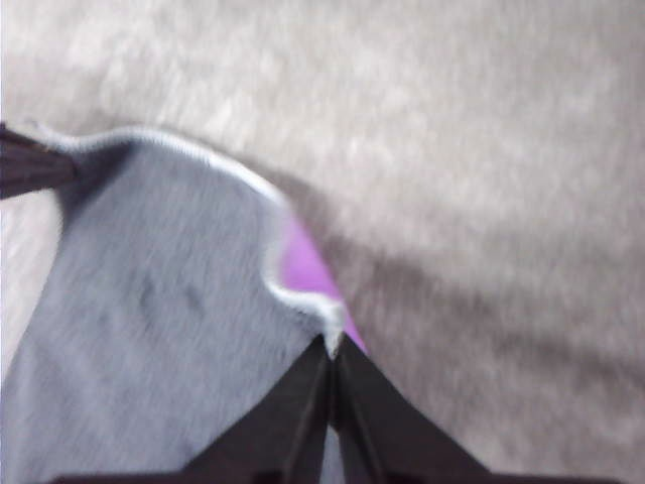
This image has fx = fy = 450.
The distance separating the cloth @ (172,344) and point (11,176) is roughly 0.116 metres.
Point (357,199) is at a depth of 0.159 metres.
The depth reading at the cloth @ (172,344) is 0.196 metres.
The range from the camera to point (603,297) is 0.113 metres.
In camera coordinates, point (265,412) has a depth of 0.083 metres.
